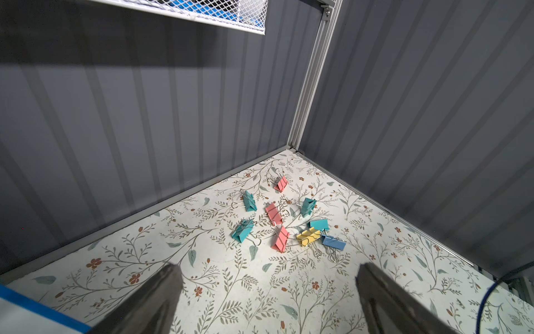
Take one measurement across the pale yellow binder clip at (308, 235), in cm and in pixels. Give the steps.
True span ≈ 5.2 cm
Endpoints: (299, 241), (319, 230)
Apparent span = √((319 - 299)² + (241 - 230)²) = 23 px
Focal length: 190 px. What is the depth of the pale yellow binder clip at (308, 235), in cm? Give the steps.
Depth = focal length × true span / apparent span = 190 × 5.2 / 23 = 43.0 cm
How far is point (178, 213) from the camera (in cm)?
41.9
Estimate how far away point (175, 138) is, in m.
0.41
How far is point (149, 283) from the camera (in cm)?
7.7
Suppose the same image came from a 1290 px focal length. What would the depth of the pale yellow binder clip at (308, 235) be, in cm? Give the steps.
Depth = focal length × true span / apparent span = 1290 × 5.2 / 23 = 291.7 cm
